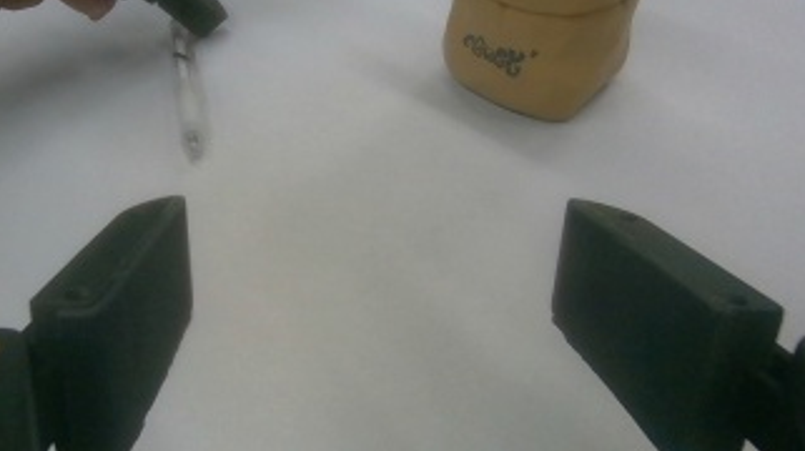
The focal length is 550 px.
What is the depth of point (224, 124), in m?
0.30
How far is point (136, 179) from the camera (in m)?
0.28
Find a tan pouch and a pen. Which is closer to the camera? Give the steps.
Tan pouch: at (540, 21), depth ≈ 22.1 cm
Pen: at (189, 86), depth ≈ 32.1 cm
Depths: 22.1 < 32.1
Answer: tan pouch
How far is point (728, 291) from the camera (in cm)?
6.9
